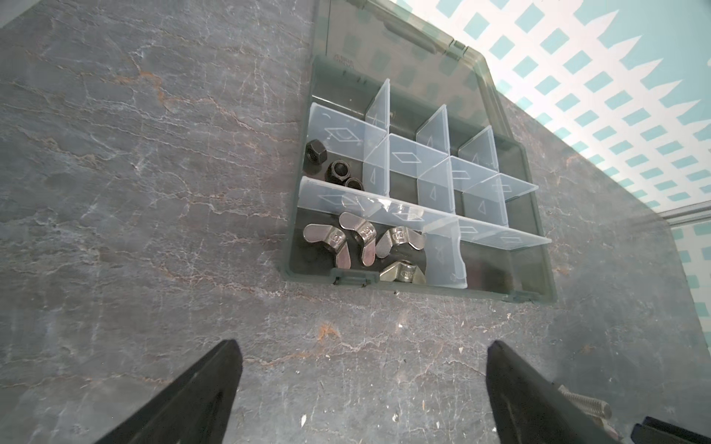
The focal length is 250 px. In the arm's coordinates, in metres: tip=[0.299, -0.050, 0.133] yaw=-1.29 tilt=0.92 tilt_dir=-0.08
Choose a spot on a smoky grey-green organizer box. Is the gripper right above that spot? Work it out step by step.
Smoky grey-green organizer box: at (480, 294)
Where the gripper would land: (292, 338)
Error right in the image ≈ 0.161 m
Error up in the image ≈ 0.033 m
Image right, in the arm's axes = (cos(yaw), sin(yaw)) = (cos(-1.29), sin(-1.29)) = (0.277, -0.961)
Image up, in the arm's axes = (-sin(yaw), cos(yaw)) = (0.961, 0.277)
Move = error right × image right + error up × image up = 0.161 × (0.277, -0.961) + 0.033 × (0.961, 0.277) = (0.076, -0.146) m
Goal = tip + move = (0.299, -0.050) + (0.076, -0.146) = (0.375, -0.196) m
Distance to move = √(0.076² + (-0.146)²) = 0.165 m
Lined up (within 0.02 m)? 0.165 ≥ 0.02, so no
